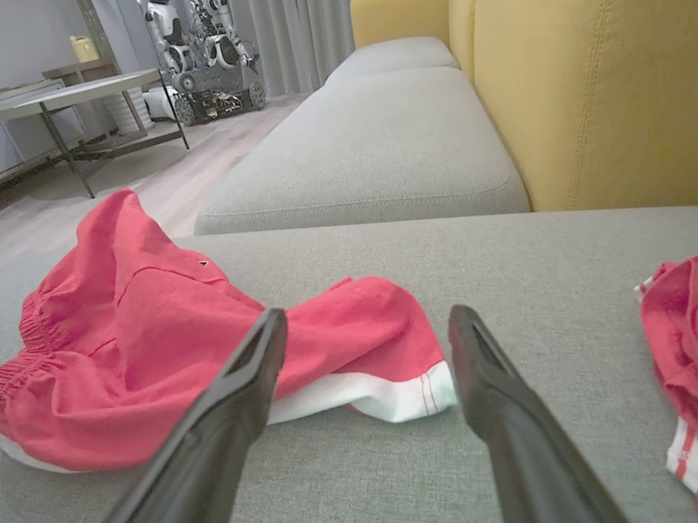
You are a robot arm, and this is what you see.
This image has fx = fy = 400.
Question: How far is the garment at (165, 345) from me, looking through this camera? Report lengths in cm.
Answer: 25.3 centimeters or so.

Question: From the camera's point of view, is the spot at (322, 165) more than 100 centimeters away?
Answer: No.

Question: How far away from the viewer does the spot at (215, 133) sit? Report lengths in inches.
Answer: I'd estimate 111.9 inches.

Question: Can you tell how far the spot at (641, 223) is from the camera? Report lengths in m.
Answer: Maybe 0.377 meters.

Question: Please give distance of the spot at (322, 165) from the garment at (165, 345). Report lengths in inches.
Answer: Looks like 20.2 inches.

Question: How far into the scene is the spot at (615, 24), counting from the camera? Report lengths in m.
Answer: It's roughly 0.420 meters from the lens.

